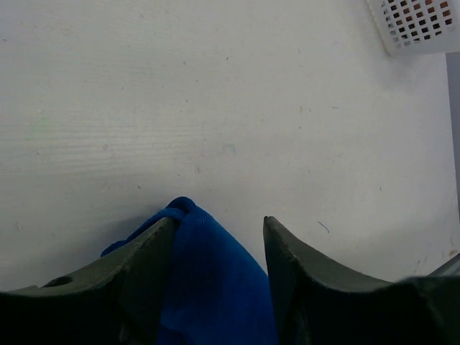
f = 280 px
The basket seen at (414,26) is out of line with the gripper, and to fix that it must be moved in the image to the left.
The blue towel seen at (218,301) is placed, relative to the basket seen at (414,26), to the left in this shot.
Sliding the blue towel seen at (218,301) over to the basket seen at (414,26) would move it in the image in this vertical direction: up.
